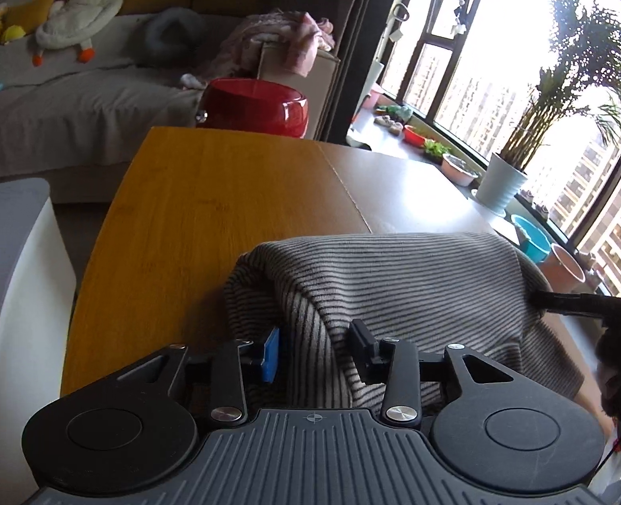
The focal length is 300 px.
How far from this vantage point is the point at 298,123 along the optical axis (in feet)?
2.05

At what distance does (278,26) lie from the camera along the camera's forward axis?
0.71m

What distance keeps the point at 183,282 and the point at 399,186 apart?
353 millimetres

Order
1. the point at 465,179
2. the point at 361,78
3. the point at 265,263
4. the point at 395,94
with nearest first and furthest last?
the point at 265,263
the point at 361,78
the point at 465,179
the point at 395,94

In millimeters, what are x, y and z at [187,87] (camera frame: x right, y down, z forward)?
(-400, -538, 805)

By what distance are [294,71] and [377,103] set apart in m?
3.25

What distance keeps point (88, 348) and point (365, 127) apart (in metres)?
2.87

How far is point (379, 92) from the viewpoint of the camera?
332.8 centimetres

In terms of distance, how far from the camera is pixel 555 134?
149.8 cm

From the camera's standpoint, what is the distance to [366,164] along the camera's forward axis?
1.544 feet

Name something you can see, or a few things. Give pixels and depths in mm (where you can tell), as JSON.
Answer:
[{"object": "grey sofa", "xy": [74, 100]}, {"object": "white box", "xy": [22, 279]}, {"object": "red round pot", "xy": [255, 106], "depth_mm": 538}, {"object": "wooden table", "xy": [185, 232], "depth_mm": 249}]

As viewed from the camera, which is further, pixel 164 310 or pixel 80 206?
pixel 80 206

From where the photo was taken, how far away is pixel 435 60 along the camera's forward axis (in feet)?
8.75

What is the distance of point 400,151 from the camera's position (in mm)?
2366

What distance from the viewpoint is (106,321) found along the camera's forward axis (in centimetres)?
16.6

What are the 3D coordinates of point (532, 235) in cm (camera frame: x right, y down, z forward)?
(148.7, -11.7, 159.4)

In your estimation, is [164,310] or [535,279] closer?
[164,310]

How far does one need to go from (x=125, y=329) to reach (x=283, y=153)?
326 mm
